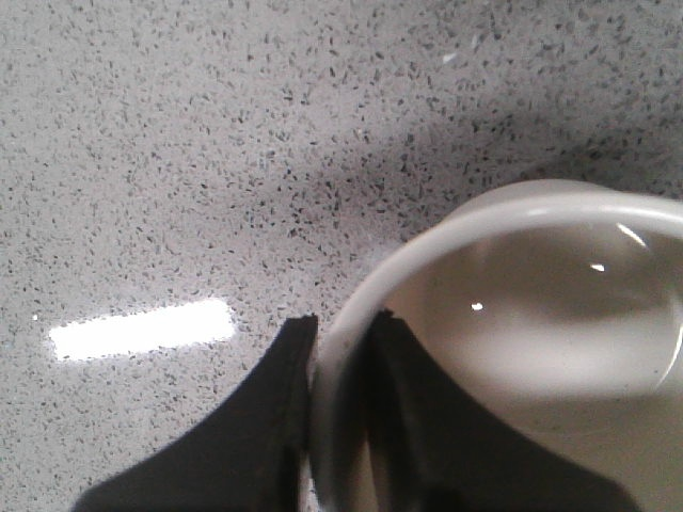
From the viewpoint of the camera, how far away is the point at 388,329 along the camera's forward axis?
105 millimetres

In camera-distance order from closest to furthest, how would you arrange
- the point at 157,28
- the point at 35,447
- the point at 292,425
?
the point at 292,425 → the point at 157,28 → the point at 35,447

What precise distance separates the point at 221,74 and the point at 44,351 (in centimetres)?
16.1

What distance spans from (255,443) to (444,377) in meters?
0.035

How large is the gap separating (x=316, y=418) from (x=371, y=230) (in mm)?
91

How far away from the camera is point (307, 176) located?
18.8 cm

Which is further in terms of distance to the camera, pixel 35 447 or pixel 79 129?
pixel 35 447

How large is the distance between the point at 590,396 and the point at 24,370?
251 mm

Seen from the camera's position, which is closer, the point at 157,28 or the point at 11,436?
the point at 157,28

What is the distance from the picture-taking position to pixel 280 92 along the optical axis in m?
0.186

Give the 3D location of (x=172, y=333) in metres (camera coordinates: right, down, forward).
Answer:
(-0.072, 0.042, 0.223)

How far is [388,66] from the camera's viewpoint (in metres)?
0.171

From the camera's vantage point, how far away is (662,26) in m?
0.143

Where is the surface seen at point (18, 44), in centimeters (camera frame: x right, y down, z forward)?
(-13.7, -8.1, 22.5)

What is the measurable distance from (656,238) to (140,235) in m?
0.186

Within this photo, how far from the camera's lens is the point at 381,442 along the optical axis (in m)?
0.095

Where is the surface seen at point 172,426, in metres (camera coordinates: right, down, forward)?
(-0.074, 0.084, 0.232)

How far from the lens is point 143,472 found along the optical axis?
0.190 feet

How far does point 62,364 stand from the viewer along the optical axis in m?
0.249

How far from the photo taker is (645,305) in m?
0.152

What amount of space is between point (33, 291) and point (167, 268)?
7.8 centimetres

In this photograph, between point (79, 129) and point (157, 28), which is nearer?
point (157, 28)

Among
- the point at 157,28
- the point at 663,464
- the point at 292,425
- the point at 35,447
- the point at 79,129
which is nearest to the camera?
the point at 292,425
